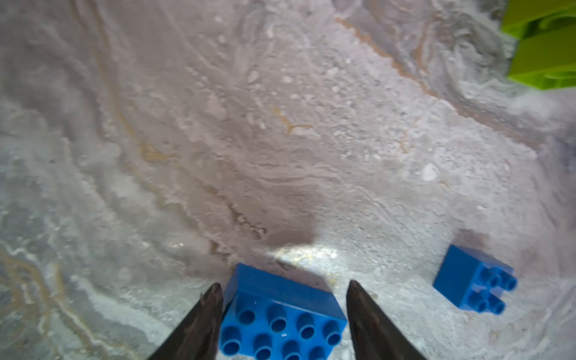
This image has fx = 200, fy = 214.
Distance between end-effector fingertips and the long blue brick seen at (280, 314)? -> approximately 0.4 inches
